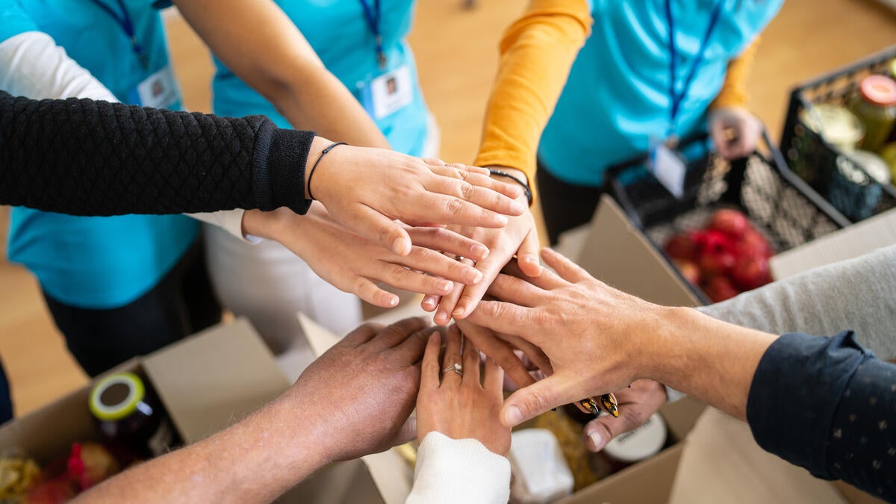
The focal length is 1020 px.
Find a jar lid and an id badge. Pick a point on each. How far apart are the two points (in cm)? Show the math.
Jar lid: at (639, 441), depth ≈ 122.7 cm
Id badge: at (667, 168), depth ≈ 145.2 cm
Offset across the image ≈ 35.9 cm
Depth offset = 145.2 - 122.7 = 22.5 cm
Total distance = √(offset across the image² + depth offset²) = √(35.9² + 22.5²) = 42.4 cm
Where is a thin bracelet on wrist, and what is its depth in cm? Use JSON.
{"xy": [319, 161], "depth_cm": 103.8}
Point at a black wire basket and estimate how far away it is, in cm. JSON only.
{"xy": [720, 191], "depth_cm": 158.2}
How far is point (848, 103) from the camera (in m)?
1.56
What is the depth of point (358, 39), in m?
1.32
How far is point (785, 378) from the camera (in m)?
0.92
